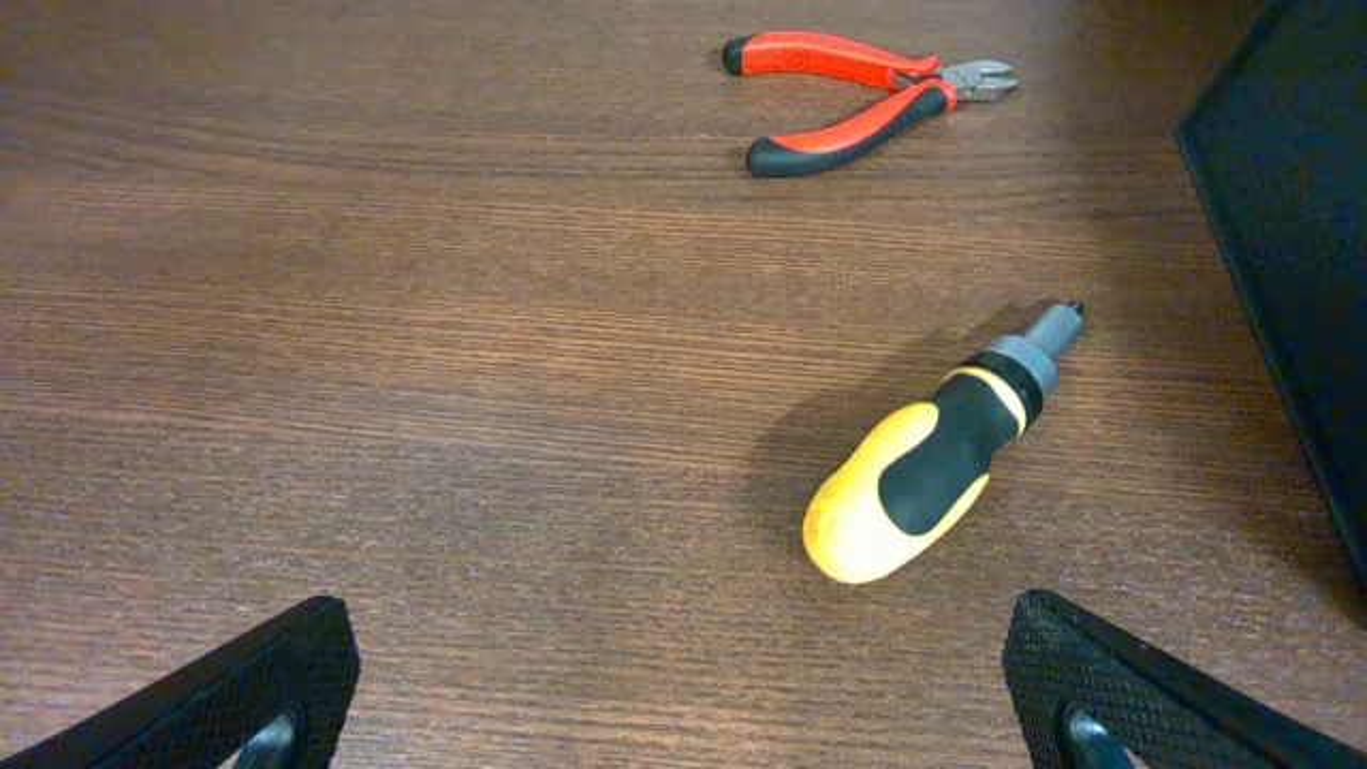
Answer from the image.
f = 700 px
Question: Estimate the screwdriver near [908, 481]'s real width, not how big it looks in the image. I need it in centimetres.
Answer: ~2.4 cm

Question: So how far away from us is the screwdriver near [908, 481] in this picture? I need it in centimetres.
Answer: ~16.3 cm

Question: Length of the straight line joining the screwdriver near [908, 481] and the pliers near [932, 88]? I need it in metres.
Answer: ~0.163 m

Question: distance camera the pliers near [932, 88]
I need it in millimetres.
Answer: ~252 mm

